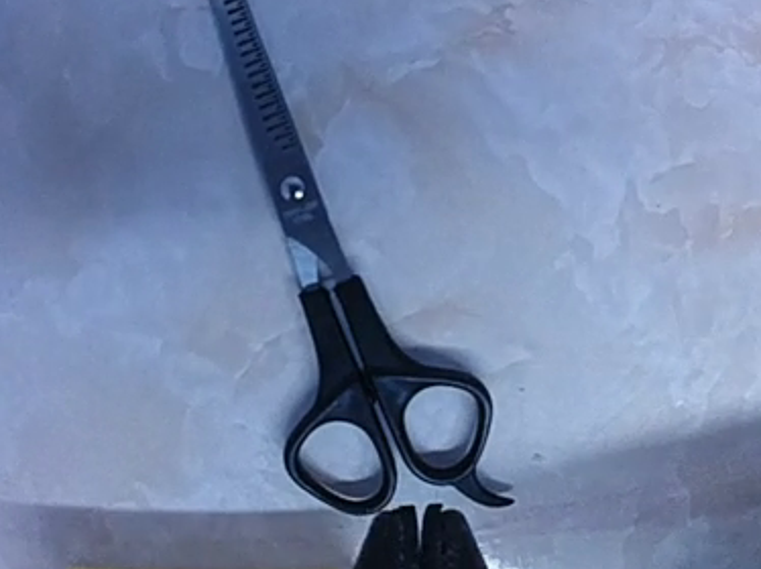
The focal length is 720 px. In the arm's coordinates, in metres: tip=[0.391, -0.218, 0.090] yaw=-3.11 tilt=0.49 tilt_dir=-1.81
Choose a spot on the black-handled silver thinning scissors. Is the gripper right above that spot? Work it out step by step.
Black-handled silver thinning scissors: pixel (369, 383)
Going straight down, the gripper lands at: (370, 389)
Error right in the picture ≈ 0.000 m
Error up in the picture ≈ 0.001 m
Picture right, in the arm's axes = (cos(yaw), sin(yaw)) = (cos(-3.11), sin(-3.11)) = (-1.000, -0.032)
Picture up, in the arm's axes = (-sin(yaw), cos(yaw)) = (0.032, -1.000)
Move = error right * picture right + error up * picture up = 0.000 * (-1.000, -0.032) + 0.001 * (0.032, -1.000) = (0.000, -0.001) m
Goal = tip + move = (0.391, -0.218) + (0.000, -0.001) = (0.391, -0.219) m
Distance to move = sqrt(0.000^2 + (-0.001)^2) = 0.001 m
Lined up (within 0.02 m)? 0.001 < 0.02, so yes
